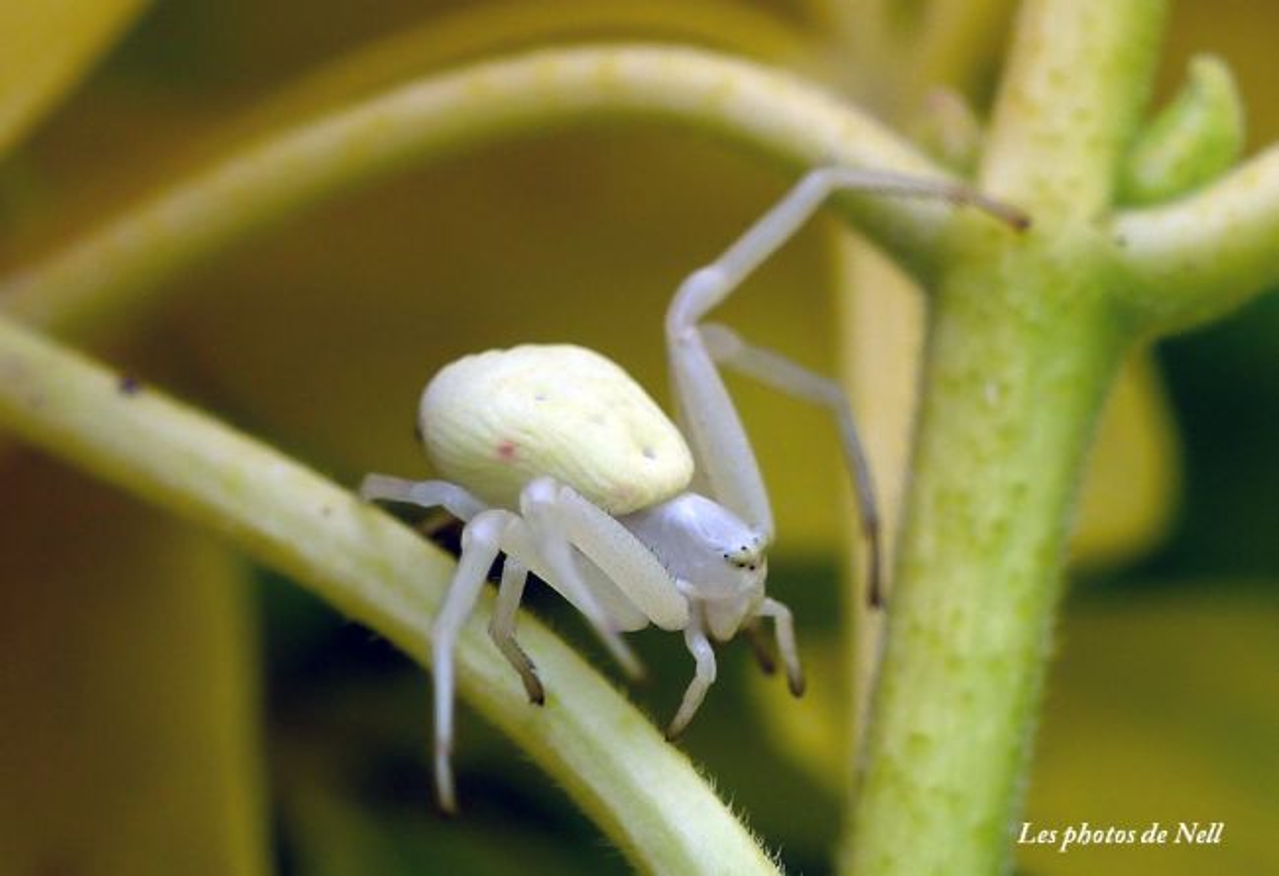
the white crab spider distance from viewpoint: 7.0 centimeters.
